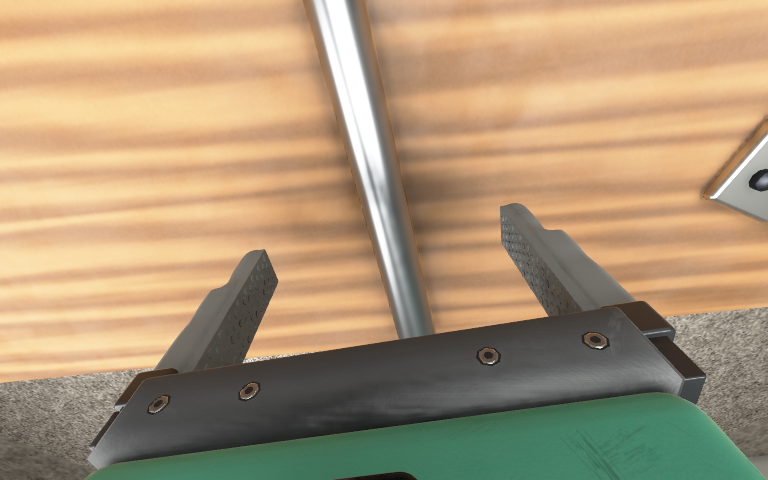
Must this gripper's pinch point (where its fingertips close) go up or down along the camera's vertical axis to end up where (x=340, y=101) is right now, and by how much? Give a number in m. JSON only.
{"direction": "up", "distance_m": 0.065}

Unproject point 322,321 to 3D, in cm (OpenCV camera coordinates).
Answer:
(-4.4, 5.8, 24.6)

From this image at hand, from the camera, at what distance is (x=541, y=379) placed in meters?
0.062

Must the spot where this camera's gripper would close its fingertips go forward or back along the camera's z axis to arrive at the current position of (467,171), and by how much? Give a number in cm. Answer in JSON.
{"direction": "forward", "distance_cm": 2.9}

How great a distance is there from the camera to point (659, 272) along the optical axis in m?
0.229

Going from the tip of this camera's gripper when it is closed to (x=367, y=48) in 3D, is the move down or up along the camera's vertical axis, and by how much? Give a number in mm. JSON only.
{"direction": "up", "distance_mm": 84}

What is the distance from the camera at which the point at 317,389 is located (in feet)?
0.229

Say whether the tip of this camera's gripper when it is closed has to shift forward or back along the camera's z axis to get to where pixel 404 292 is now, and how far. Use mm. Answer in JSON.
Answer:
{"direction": "forward", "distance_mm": 37}

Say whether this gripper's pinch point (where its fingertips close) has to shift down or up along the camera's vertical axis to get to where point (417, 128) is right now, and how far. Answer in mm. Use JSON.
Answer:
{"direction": "up", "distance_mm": 62}

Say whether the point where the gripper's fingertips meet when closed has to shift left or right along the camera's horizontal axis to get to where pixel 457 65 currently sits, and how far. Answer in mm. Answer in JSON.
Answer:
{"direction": "right", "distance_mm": 36}

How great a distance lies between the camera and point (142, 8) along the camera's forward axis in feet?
0.511

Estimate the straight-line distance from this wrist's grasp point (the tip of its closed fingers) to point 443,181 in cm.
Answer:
5.9

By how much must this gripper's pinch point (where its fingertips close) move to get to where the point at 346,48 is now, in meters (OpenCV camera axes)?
(-0.015, -0.082, -0.023)

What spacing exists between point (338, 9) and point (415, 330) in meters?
0.173

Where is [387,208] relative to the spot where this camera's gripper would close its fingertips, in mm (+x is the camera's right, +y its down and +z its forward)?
(2, -19, 12)

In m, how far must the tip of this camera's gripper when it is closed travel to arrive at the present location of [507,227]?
0.057

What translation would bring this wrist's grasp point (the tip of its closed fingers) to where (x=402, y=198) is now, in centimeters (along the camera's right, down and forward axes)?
(1.0, -2.4, 1.5)

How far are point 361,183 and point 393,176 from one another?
1.6 cm

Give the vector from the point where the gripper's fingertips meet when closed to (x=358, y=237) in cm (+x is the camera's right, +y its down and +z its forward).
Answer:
(-1.5, -0.4, 4.9)
